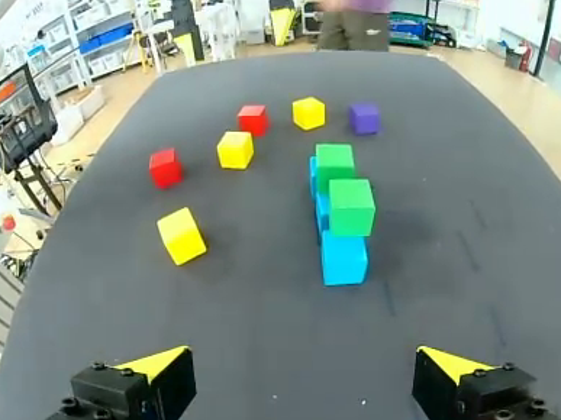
Input: Could you tell me the width of the blue cube located at x=342, y=251? No need to be exact. Reply in plain English.
Output: The physical width of the blue cube located at x=342, y=251 comes out to 3 centimetres.
Input: Give an estimate of the distance between the red cube located at x=165, y=168 and the blue cube located at x=342, y=251. No need to be exact. Reply in plain English.
Output: The vector from the red cube located at x=165, y=168 to the blue cube located at x=342, y=251 has a length of 22 centimetres.
Input: If you measured from the camera, would the red cube located at x=165, y=168 or the blue cube located at x=342, y=251 be closer? Reply in plain English.
Output: Of the red cube located at x=165, y=168 and the blue cube located at x=342, y=251, the shallower in depth is the blue cube.
